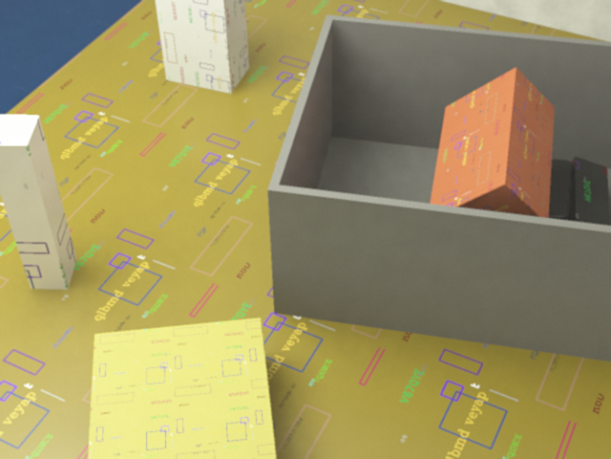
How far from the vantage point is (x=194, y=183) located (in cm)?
110.4

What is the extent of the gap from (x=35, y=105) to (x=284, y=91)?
0.33m

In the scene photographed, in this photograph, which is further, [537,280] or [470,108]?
[470,108]

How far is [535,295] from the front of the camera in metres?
0.87

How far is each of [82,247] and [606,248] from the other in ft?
1.82

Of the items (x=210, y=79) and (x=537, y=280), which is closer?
(x=537, y=280)

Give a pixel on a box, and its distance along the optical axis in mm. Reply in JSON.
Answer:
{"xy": [34, 204], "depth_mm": 898}

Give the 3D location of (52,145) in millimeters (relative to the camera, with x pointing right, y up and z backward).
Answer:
(-315, 104, -1157)

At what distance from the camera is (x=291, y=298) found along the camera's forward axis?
0.94 m

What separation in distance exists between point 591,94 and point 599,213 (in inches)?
5.74

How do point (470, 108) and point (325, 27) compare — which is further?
point (325, 27)

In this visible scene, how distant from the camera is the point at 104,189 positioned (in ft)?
3.60

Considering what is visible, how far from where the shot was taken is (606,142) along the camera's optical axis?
1085 millimetres

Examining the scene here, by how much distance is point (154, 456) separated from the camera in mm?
771

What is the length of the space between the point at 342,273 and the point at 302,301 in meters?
0.06

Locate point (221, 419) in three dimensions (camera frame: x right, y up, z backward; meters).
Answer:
(-0.072, -0.162, -0.797)

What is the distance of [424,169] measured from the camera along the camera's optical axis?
1.11 meters

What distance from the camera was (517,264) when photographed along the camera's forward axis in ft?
2.77
